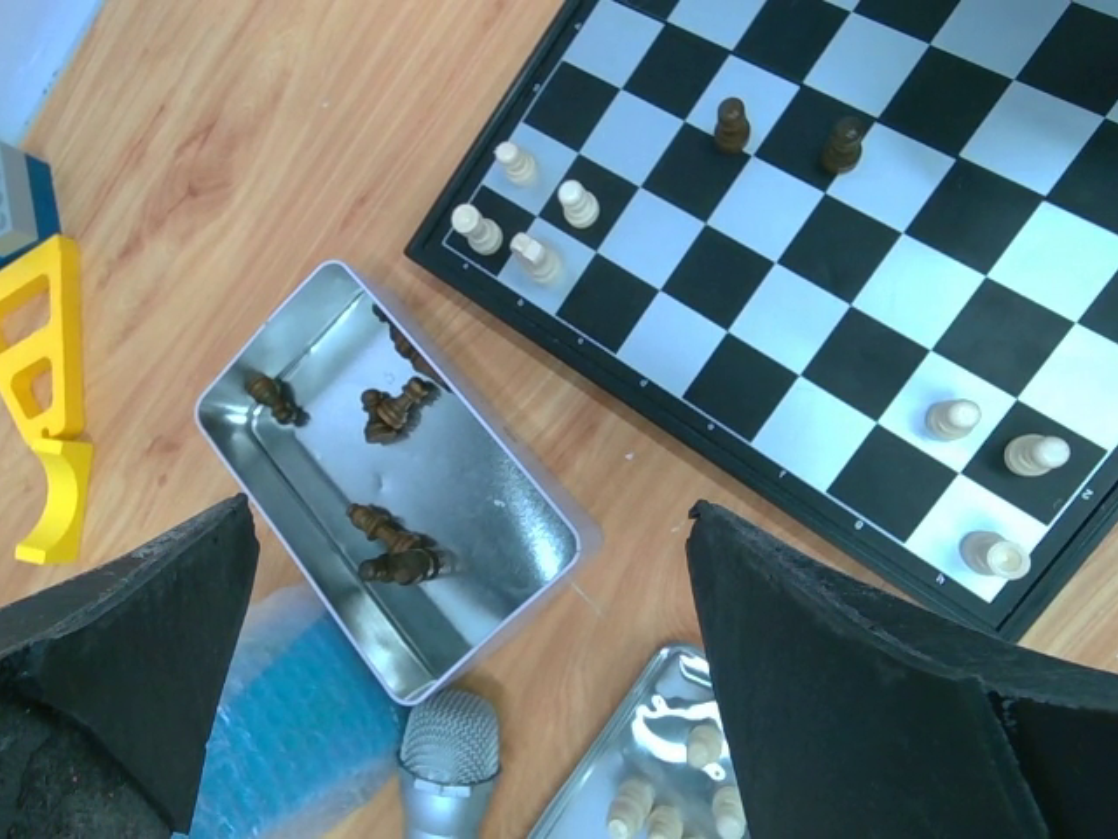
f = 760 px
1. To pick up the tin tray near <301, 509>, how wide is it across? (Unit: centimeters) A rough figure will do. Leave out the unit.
12
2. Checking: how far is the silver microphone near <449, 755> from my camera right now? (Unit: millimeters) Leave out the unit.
336
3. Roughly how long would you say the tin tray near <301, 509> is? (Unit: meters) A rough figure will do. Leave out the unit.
0.20
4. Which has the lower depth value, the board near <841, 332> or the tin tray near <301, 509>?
board
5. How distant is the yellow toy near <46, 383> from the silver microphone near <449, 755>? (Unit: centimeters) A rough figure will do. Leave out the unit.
36
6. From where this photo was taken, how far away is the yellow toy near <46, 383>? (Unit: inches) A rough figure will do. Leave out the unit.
19
